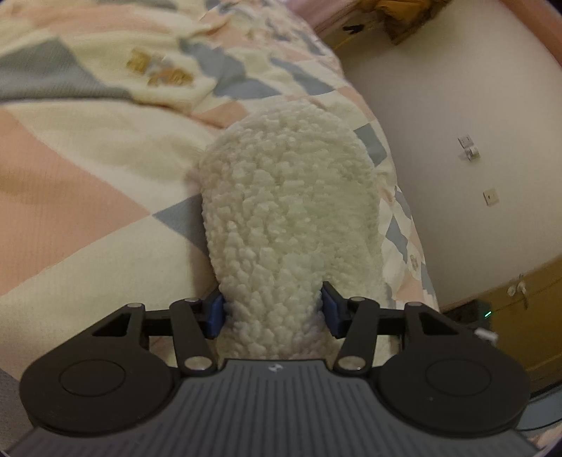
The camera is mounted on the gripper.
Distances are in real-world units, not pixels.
Between pixel (335, 240) and pixel (149, 327), the distance is 3.9 in.
Looking through the camera, pixel (393, 73) is about 65.5 in away.
The camera's distance to pixel (303, 165) comes out to 5.4 in.
The z-distance from the camera to pixel (161, 286) is 4.4 in.
From the lens, pixel (293, 245) is about 5.1 in away.
Measured point to point, pixel (393, 73) and pixel (303, 165) are 83.6 in apart.
Depth comparison of pixel (149, 327) and pixel (107, 200): the farther is pixel (107, 200).
The distance between the lens and pixel (335, 240) is 5.4 in.
